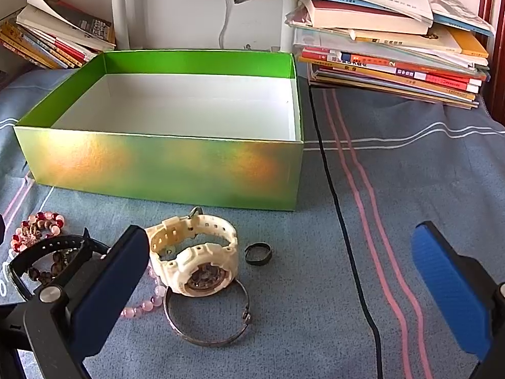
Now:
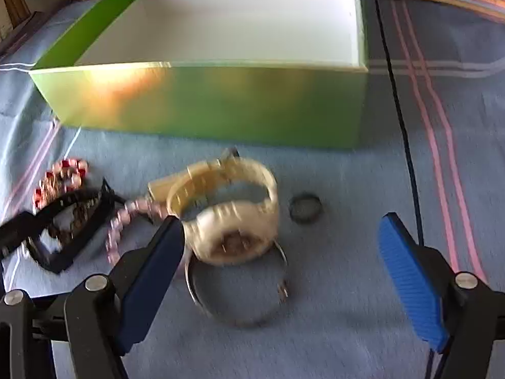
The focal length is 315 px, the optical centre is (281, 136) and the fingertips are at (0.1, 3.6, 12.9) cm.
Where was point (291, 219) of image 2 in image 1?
[246, 263]
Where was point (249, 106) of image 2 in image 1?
[206, 174]
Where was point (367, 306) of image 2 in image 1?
[318, 324]
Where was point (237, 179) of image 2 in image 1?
[201, 232]
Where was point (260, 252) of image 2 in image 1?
[225, 287]
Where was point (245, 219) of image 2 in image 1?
[215, 253]
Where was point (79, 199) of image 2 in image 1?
[60, 245]
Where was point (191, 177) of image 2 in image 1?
[164, 227]
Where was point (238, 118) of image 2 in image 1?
[197, 184]
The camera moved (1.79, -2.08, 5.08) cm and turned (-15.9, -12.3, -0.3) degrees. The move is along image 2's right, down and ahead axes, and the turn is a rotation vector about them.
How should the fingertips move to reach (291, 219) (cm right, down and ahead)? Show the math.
Match in image 1: (246, 263)
Lens distortion: too large to triangulate
Depth ~ 18.9 cm
Right of the camera = (x - centre x) * depth / focal length = (291 - 281) * 18.9 / 315 = 0.6 cm
Down from the camera = (y - centre y) * depth / focal length = (219 - 136) * 18.9 / 315 = 5.0 cm
Offset = (right, down, depth) - fingertips = (0.6, 5.0, 18.9) - (0.1, 3.6, 12.9) = (0.5, 1.4, 6.0) cm
Would closing now pinch that exact spot? no
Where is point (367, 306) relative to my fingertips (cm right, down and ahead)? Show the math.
Match in image 1: (318, 324)
Lens distortion: noticeable, but triangulation still works here
With the camera's turn undone = (318, 324) rotated by (15.9, 12.3, 0.3) degrees = (381, 226)
Disparity in y = 226 - 306 = -80 px
Pixels from centre = 226 - 136 = 90 px
Depth = (focal length * move down - pixels from centre * move ahead) / disparity = (315 * (-2.08) - 90 * 5.08) / (-80) = (-655.2 - 457.2) / (-80) = -1112.4 / (-80) = 13.9 cm
Right of the camera ~ 4.4 cm
Down from the camera ~ 8.7 cm
Offset = (right, down, depth) - fingertips = (4.4, 8.7, 13.9) - (0.1, 3.6, 12.9) = (4.3, 5.1, 1.0) cm
Would closing now pinch that exact spot? no
